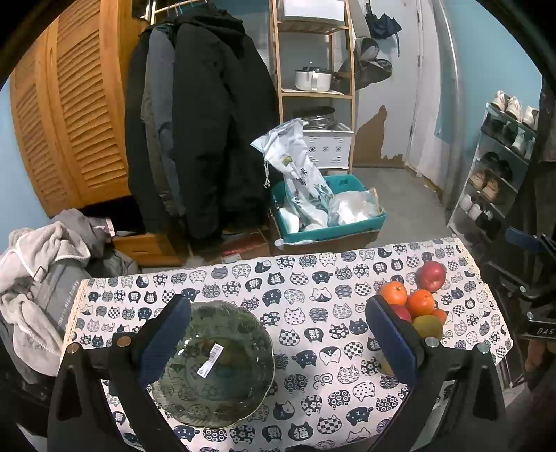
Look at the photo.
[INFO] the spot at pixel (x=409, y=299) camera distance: 380 mm
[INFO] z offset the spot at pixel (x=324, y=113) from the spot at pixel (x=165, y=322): 722 mm
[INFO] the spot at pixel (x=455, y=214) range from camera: 1016 mm
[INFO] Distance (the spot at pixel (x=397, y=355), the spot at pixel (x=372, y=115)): 1816 mm
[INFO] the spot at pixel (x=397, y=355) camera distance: 69 mm
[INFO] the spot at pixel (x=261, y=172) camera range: 635 mm
